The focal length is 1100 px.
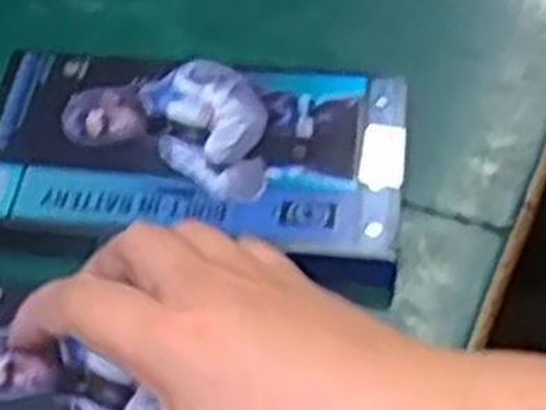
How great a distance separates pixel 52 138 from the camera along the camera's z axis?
1.408ft

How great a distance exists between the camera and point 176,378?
0.968 feet

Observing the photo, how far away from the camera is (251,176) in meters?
0.42

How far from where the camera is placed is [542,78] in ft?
1.55

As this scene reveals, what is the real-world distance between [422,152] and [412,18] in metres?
0.10

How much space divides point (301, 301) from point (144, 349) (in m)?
0.05

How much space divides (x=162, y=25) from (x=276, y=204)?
13.1 cm

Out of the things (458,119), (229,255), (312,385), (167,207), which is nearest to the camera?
(312,385)

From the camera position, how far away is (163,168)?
419 mm

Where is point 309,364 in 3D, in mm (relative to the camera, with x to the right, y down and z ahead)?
(10, 42, 292)

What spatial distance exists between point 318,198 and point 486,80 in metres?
0.12

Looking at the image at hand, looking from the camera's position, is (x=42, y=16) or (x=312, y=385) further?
(x=42, y=16)

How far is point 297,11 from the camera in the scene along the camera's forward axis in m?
0.51

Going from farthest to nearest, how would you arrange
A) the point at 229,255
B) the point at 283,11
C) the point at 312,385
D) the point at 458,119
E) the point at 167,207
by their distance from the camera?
the point at 283,11 > the point at 458,119 > the point at 167,207 > the point at 229,255 > the point at 312,385

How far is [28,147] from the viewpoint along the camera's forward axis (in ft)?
1.40

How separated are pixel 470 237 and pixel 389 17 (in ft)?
0.46

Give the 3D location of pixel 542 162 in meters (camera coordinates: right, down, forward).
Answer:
(0.107, -0.017, 0.447)

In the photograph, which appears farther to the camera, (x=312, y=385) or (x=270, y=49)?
(x=270, y=49)

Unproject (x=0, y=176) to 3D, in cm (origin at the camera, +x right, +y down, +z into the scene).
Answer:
(-10.4, -1.1, 41.5)

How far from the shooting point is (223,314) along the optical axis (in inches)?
11.84

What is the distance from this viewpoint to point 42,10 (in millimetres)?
505

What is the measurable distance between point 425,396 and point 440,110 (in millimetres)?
198

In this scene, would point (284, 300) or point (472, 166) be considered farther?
point (472, 166)
